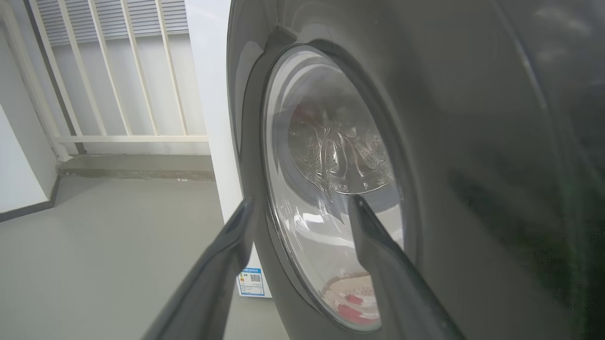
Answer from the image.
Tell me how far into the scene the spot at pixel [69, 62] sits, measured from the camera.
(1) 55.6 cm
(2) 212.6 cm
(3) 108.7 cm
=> (3)
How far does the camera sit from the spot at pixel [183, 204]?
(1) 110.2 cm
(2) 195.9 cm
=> (1)
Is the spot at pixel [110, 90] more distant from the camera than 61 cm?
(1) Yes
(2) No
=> (1)
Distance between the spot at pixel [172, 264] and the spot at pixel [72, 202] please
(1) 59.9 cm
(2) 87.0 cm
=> (2)
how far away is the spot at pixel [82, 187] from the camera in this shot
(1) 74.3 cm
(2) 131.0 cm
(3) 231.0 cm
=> (2)
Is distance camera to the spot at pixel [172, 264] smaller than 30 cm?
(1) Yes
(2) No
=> (2)
